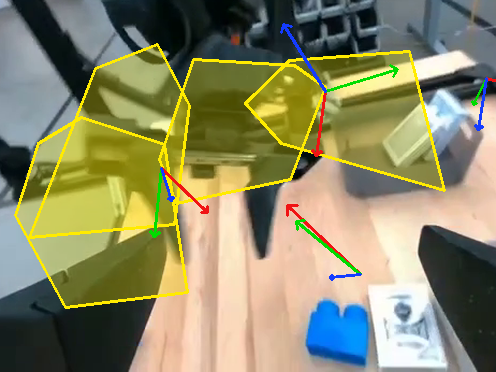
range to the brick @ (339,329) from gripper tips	32 cm
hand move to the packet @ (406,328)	Right 15 cm, down 23 cm, forward 20 cm
